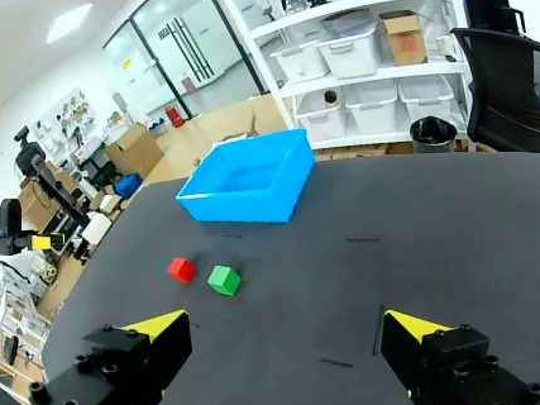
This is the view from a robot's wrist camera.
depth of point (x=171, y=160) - 311.7 cm.
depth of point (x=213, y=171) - 57.0 cm.
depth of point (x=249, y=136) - 188.3 cm.
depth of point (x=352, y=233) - 34.4 cm.
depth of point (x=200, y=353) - 30.9 cm.
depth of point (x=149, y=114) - 431.4 cm.
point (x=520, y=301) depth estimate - 16.7 cm.
